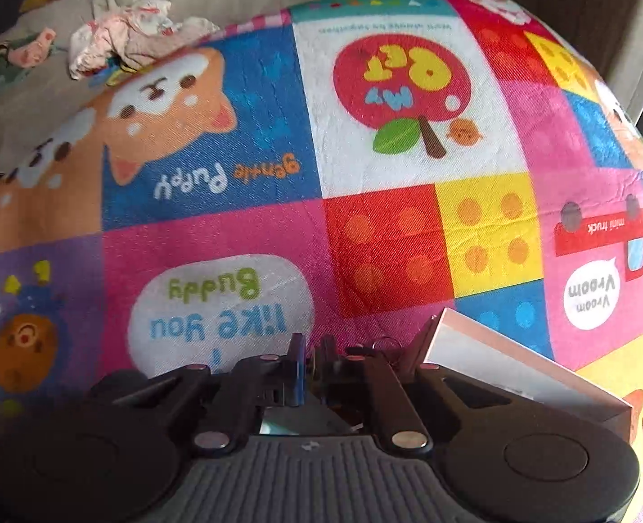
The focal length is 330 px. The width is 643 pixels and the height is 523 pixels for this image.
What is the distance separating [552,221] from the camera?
0.858 feet

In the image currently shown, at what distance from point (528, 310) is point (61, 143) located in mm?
486

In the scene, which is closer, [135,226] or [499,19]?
[135,226]

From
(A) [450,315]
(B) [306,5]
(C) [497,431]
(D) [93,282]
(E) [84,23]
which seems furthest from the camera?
(E) [84,23]

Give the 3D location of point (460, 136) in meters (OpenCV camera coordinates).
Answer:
(0.126, -0.112, 0.270)

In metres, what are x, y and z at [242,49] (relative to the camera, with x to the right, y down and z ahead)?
(-0.078, -0.213, 0.282)

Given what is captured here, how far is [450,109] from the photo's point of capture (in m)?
0.272

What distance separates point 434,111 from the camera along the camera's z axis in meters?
0.273

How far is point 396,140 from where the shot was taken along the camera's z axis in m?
0.274

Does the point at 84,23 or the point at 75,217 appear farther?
the point at 84,23

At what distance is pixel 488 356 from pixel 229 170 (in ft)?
0.804

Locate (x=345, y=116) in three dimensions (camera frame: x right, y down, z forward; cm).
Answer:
(2.2, -12.7, 27.8)

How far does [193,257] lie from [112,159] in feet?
0.412

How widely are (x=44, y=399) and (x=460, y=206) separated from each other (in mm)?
383

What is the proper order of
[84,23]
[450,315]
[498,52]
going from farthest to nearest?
[84,23] > [498,52] > [450,315]

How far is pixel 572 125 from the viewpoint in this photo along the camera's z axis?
0.263 meters

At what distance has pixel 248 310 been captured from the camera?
25.5 centimetres

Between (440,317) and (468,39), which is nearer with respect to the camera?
(440,317)

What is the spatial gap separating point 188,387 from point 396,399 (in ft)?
0.167

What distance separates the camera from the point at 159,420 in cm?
6.0

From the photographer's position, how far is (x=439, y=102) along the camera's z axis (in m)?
0.273

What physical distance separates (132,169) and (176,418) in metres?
0.263

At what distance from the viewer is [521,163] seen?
0.264m
